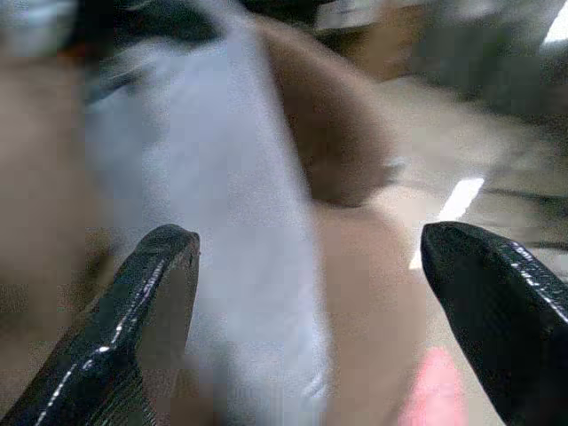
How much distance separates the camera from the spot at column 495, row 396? 7.3 cm.
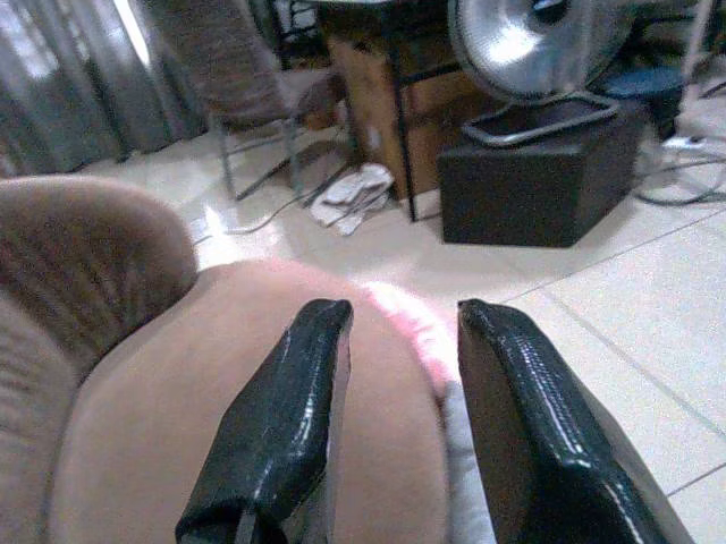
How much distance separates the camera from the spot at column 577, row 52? 107.6 cm.
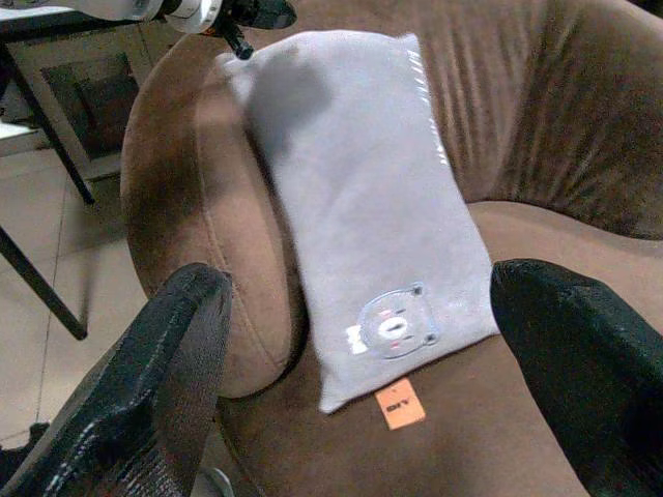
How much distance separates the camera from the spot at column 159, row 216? 45.8 cm.
